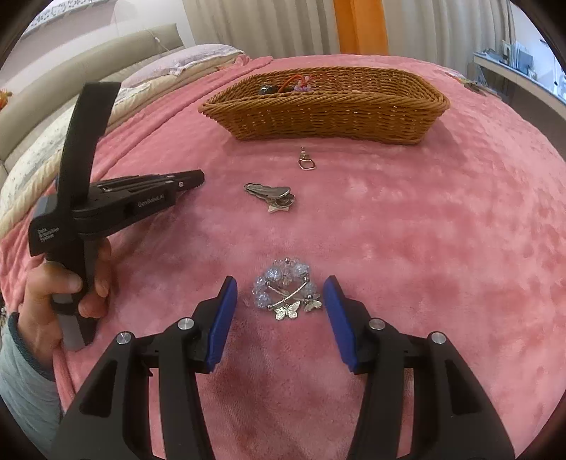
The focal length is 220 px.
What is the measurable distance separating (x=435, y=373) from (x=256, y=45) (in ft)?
7.375

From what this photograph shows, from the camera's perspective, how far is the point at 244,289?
125 millimetres

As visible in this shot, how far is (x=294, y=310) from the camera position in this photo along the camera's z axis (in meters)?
0.111

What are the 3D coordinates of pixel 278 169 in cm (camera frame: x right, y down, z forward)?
(-0.3, -5.7, 20.0)

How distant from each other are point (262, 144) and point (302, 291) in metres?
0.187

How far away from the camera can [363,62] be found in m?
0.650

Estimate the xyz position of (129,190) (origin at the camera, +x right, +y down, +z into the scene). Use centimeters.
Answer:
(-10.7, -2.7, 12.4)

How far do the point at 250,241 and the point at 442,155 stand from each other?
0.213 metres

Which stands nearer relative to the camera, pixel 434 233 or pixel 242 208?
pixel 434 233

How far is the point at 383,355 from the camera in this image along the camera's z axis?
5.8 centimetres

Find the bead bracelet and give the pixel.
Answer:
[283,287]

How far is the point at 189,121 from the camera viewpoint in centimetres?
40.1

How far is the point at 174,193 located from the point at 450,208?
21.5cm

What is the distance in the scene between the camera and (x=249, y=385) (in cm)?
8.7

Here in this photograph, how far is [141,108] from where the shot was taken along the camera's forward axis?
22.40 inches

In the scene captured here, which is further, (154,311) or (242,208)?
(242,208)

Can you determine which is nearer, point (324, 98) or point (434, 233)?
point (434, 233)

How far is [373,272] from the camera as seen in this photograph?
116mm
